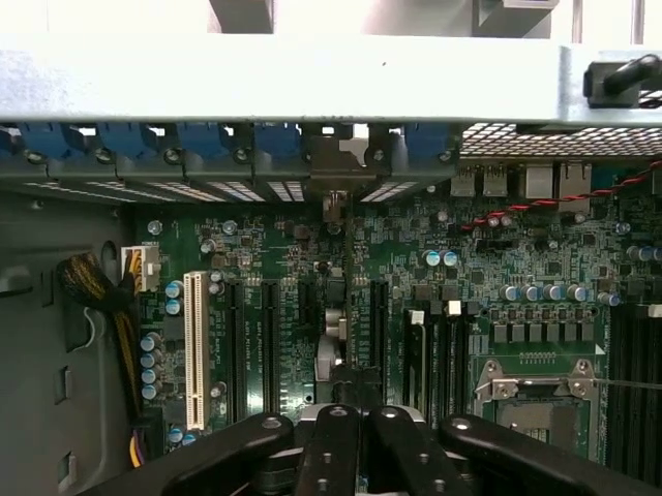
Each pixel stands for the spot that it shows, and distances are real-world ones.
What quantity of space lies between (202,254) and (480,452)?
179 millimetres

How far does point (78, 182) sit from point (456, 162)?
121mm

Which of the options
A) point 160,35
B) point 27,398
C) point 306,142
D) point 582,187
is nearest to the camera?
point 160,35

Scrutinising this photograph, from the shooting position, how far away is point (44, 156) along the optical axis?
0.390ft

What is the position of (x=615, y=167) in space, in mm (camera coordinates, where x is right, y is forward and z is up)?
(158, 222, 47)

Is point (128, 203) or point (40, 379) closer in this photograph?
point (40, 379)

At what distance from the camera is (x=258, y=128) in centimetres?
10.7

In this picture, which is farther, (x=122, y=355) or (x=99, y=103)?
(x=122, y=355)

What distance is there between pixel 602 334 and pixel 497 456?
196 mm

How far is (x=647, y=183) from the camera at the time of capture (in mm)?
236

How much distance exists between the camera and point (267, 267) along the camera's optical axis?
9.11 inches

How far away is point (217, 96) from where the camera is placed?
0.08 meters

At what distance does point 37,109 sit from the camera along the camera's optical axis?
79 mm

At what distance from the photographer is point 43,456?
0.16 metres

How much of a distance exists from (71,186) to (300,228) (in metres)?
0.12

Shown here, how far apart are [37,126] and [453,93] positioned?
103 mm

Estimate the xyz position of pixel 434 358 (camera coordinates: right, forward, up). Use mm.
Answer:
(61, 235, -61)

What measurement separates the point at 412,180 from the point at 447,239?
109 mm

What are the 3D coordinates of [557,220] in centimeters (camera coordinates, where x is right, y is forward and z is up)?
(13.3, 23.6, 1.9)

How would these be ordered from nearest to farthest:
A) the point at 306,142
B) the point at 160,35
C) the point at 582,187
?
1. the point at 160,35
2. the point at 306,142
3. the point at 582,187

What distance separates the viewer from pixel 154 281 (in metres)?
0.22

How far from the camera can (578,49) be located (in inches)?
3.28

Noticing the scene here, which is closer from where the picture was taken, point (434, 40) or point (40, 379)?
point (434, 40)
